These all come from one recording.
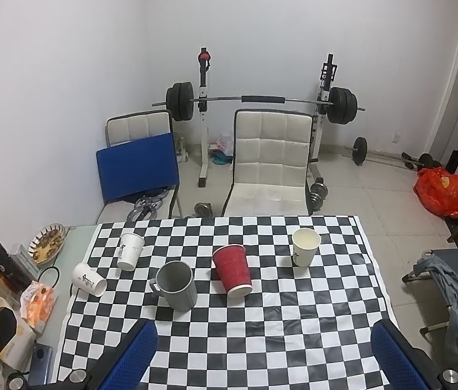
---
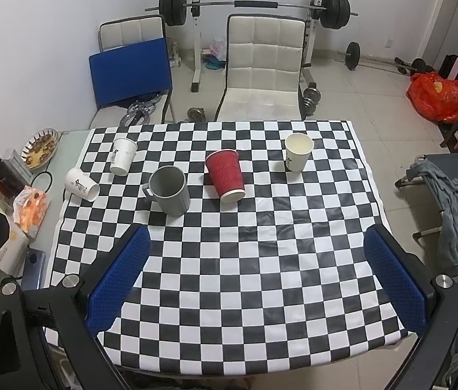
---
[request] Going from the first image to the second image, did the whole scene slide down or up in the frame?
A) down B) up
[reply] B
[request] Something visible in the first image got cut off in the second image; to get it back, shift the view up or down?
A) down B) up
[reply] B
